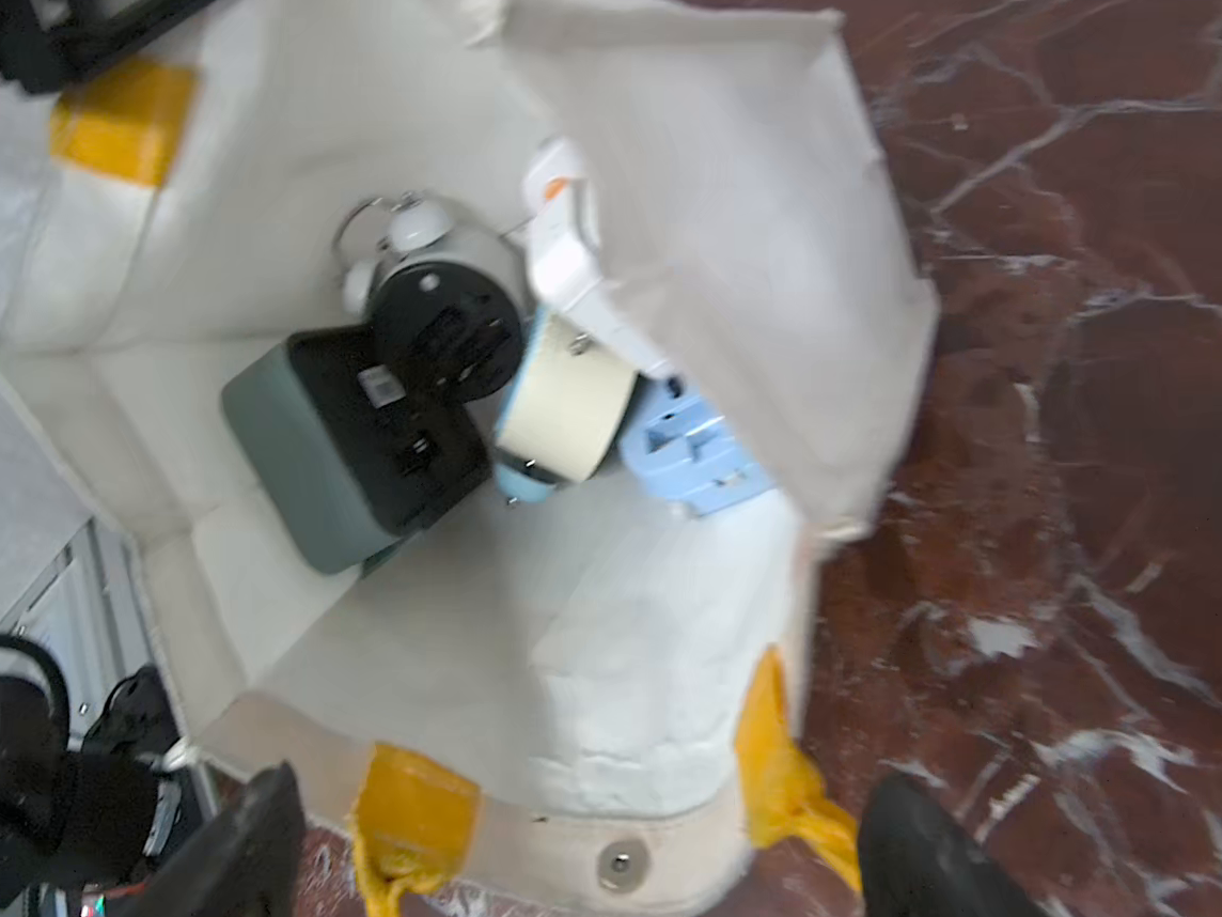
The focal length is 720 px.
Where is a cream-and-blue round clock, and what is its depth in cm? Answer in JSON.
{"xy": [558, 410], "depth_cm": 32.5}
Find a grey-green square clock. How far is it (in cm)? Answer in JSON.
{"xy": [294, 455], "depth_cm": 29.2}
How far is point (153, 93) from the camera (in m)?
0.233
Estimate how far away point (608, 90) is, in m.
0.190
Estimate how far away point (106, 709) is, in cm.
48.3
